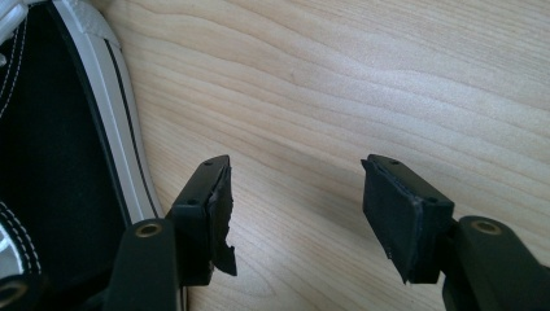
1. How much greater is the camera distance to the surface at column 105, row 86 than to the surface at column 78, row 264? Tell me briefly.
The surface at column 105, row 86 is 40 mm farther back.
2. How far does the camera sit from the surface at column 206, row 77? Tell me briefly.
About 158 mm.
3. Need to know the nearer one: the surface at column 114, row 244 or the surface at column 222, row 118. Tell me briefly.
Closer: the surface at column 114, row 244
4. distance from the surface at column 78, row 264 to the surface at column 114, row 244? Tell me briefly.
Close to 14 mm.
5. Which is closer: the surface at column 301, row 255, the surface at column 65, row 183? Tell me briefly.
The surface at column 65, row 183, I think.
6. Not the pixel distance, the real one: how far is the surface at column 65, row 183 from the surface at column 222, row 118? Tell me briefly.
About 76 mm.
